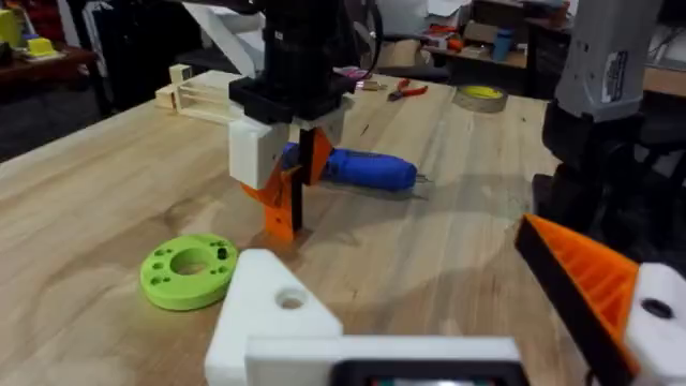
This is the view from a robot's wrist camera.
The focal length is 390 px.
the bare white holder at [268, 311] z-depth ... 12.5 centimetres
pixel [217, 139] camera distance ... 63.1 centimetres
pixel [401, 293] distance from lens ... 37.6 centimetres
